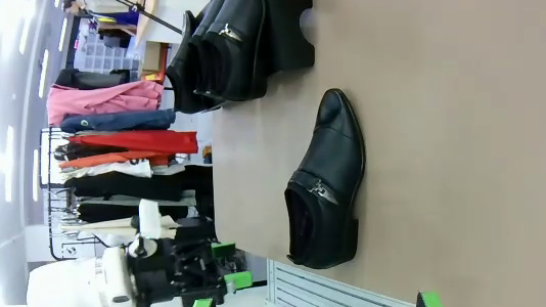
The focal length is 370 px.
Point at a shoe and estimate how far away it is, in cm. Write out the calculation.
Pixel: (321, 192)
Edges: (315, 268), (334, 89)
Size in the image = sqrt((334 - 315)**2 + (268 - 89)**2) = 180 px
Actual size ~ 27.4 cm
Depth = focal length * actual size / size in the image = 370 * 27.4 / 180 = 56.3 cm
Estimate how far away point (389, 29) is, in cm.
48.9
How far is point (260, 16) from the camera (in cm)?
58.8
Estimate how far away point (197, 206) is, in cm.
227.0
